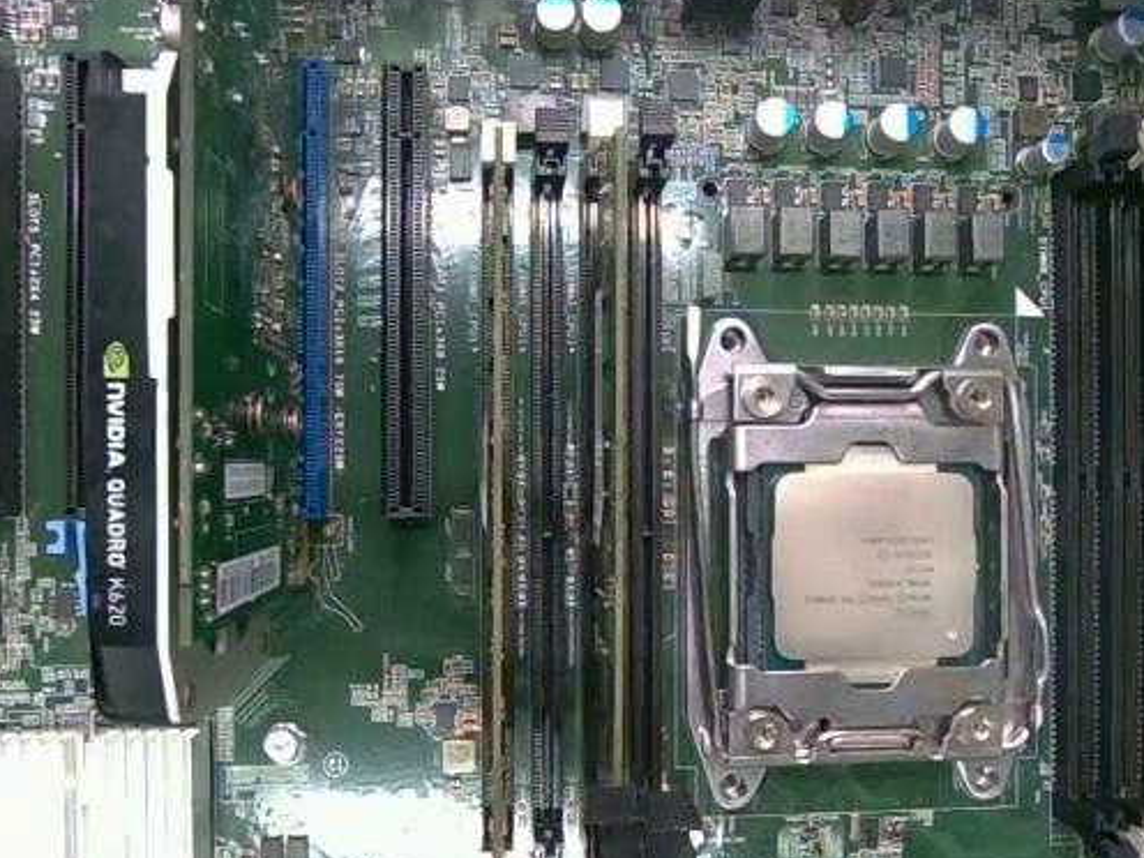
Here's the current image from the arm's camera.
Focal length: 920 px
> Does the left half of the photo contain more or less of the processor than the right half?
Less
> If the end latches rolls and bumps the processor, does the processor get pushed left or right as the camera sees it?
Right
